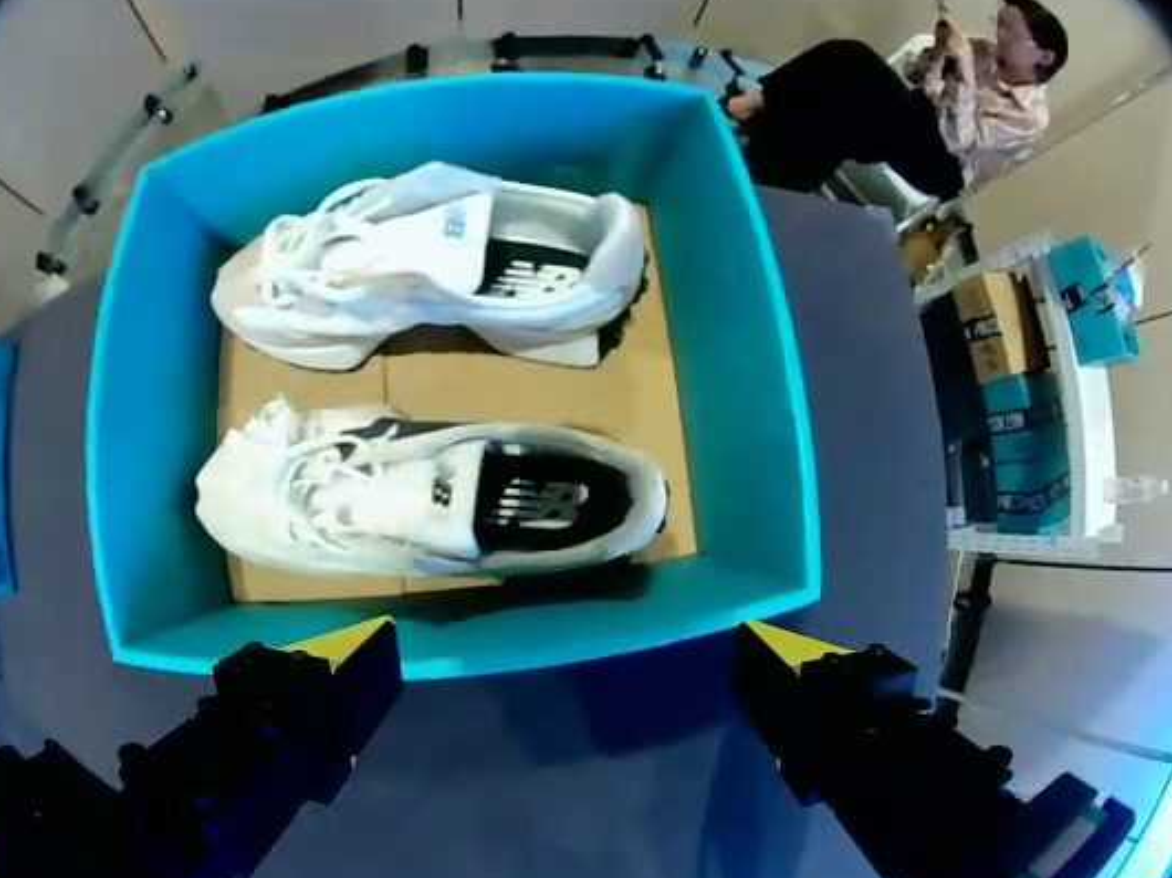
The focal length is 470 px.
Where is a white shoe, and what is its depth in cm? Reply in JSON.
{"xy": [441, 244], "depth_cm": 21.3}
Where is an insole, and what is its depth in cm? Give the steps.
Location: (545, 498)
Endpoints: (476, 498), (631, 498)
Apparent span = 631 - 476 = 155 px
True span: about 7.0 cm
Depth = focal length * true span / apparent span = 470 * 7.0 / 155 = 21.2 cm
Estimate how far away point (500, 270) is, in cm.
28.0
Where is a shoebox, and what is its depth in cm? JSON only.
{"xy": [697, 388], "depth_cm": 30.2}
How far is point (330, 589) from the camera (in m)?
0.289
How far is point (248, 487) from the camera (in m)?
0.214
